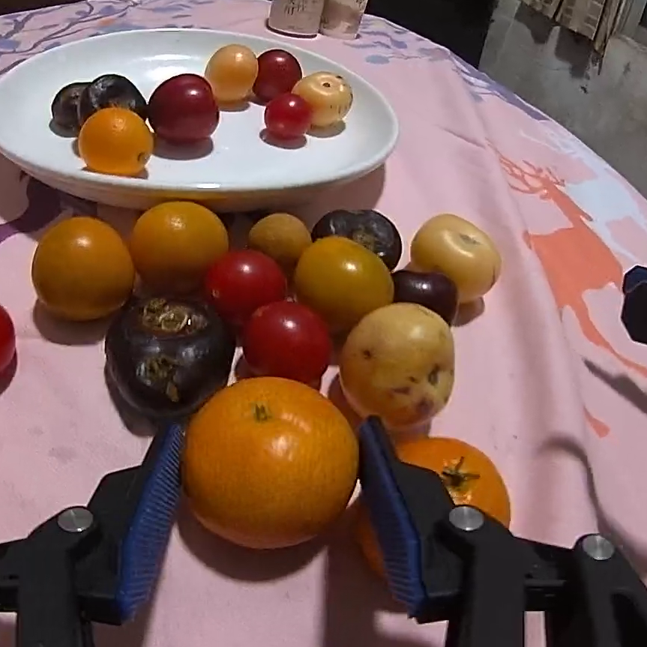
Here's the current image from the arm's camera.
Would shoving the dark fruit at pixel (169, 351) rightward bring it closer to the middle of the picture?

yes

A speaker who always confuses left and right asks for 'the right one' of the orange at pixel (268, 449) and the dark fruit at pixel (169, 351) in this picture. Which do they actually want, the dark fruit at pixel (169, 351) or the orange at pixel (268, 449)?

the dark fruit

